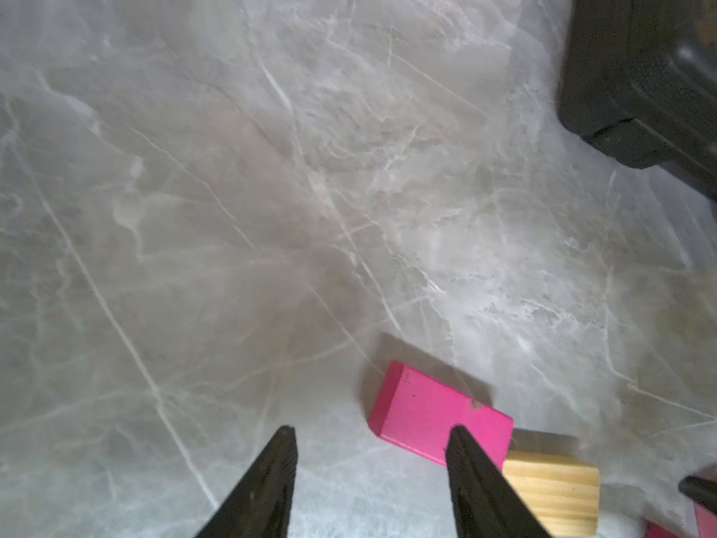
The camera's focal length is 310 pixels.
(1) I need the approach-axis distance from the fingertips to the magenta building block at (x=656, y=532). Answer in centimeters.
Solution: 3 cm from the fingertips.
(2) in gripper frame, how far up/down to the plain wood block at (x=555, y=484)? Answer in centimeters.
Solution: Move 6 cm down.
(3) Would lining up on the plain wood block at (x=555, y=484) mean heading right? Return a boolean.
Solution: true
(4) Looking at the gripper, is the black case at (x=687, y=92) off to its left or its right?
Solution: From what I can see, right.
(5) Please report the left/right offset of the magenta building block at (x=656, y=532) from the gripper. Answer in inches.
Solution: It comes to 6 in to the right.
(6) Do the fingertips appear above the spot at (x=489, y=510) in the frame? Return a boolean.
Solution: True.
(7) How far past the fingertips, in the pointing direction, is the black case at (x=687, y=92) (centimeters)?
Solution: Around 10 cm to go.
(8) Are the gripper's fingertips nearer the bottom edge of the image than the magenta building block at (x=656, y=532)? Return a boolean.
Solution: False.
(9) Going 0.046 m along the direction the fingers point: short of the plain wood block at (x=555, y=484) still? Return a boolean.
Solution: false
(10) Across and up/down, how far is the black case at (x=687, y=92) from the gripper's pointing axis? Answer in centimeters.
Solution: It's 15 cm to the right and 9 cm up in the gripper's frame.
